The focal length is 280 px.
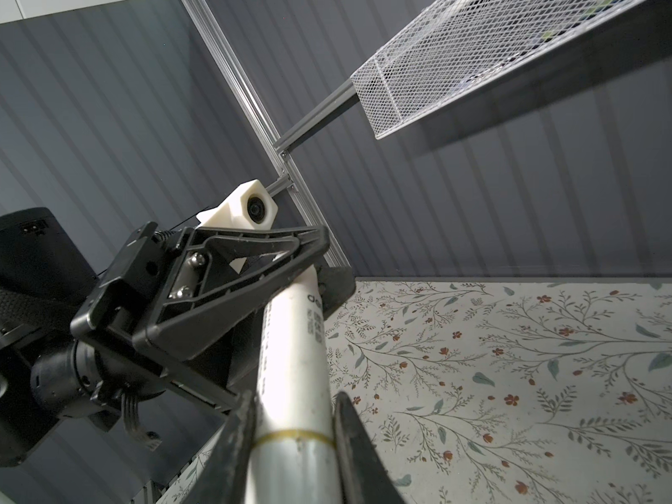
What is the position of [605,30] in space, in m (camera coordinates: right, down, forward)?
(0.313, -0.245, 0.380)

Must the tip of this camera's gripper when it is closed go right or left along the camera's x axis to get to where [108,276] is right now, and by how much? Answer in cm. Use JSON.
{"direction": "left", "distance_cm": 8.8}

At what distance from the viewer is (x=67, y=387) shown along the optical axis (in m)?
0.14

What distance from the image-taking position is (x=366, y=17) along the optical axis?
0.52m

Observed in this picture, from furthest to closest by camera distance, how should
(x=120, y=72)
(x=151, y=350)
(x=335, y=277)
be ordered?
(x=120, y=72) > (x=335, y=277) > (x=151, y=350)

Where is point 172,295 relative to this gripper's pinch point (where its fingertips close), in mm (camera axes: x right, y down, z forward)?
(-57, -31, 21)

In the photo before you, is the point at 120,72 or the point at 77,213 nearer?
the point at 77,213

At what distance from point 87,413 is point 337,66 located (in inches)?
26.19

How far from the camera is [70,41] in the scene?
0.55m

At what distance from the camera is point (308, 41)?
2.008ft

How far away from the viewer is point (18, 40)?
1.609 feet

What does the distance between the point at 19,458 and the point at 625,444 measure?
20.27 inches

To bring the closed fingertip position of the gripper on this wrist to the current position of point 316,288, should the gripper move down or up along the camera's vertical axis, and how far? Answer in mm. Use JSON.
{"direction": "up", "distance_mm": 33}

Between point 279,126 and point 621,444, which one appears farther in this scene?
point 279,126

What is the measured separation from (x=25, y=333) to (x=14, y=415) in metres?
0.05

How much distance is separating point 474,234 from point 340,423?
0.63m

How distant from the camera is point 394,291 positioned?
0.77 metres

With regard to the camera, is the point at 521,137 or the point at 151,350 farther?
the point at 521,137

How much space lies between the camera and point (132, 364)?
113mm

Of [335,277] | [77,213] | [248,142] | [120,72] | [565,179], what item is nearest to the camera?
[335,277]

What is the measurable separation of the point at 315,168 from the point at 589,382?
683mm

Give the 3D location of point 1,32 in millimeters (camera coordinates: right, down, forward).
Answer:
(-684, -422, 474)

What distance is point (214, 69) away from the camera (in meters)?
0.76

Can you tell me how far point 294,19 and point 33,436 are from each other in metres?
0.74

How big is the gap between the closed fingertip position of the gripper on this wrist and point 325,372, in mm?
15

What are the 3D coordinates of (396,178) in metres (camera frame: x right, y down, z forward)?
(0.133, -0.160, 0.678)

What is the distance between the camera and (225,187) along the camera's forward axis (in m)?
0.76
